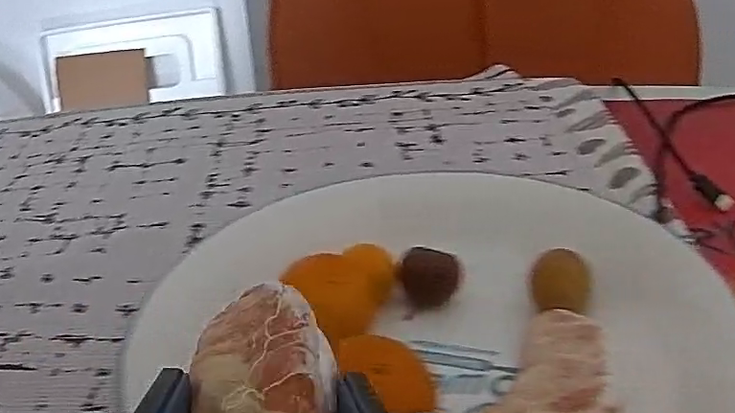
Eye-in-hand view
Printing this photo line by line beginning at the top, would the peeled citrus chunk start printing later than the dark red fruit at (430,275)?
yes
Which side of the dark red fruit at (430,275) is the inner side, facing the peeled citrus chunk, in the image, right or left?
left
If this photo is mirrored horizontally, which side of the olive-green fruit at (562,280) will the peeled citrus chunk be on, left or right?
right
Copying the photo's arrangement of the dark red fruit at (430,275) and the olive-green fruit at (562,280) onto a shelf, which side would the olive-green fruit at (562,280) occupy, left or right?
right
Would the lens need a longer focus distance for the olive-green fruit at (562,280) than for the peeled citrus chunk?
yes
